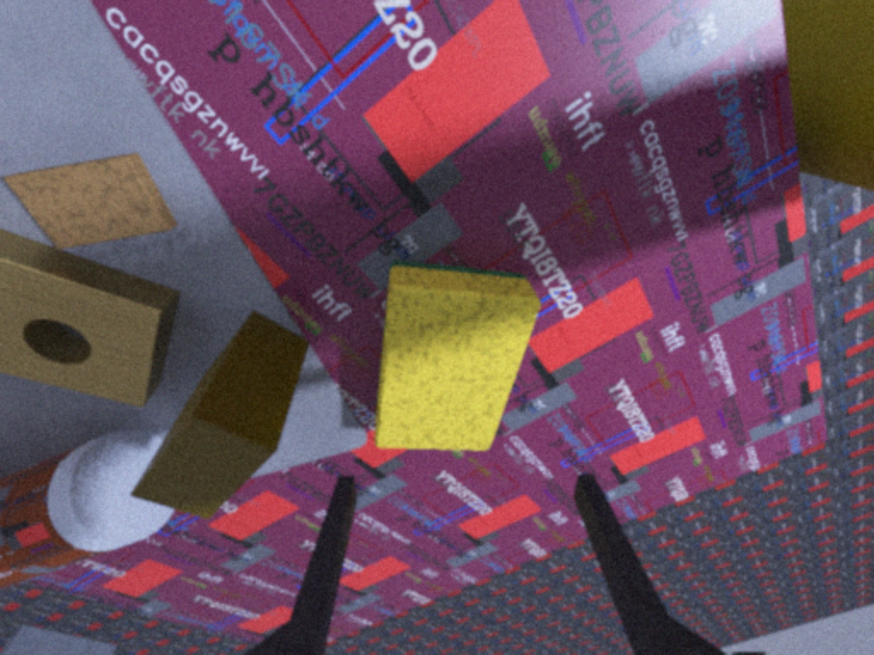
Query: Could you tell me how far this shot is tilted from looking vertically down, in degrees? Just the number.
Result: 35
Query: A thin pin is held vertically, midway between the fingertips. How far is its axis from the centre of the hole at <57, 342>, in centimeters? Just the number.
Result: 18.5
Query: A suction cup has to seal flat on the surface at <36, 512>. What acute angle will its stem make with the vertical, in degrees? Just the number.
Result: 46
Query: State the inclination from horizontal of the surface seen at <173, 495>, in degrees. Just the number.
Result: 0
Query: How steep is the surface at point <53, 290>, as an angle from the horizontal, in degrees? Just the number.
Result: 0
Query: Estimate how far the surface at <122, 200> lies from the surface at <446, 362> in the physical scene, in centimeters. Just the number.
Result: 16.0
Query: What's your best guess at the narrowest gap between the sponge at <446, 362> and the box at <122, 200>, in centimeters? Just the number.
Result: 9.9
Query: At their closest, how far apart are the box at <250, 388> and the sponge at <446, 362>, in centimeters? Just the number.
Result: 4.1
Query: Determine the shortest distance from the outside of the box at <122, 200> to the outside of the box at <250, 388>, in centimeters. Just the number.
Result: 5.2
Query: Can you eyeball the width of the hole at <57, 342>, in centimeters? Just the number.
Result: 2.7
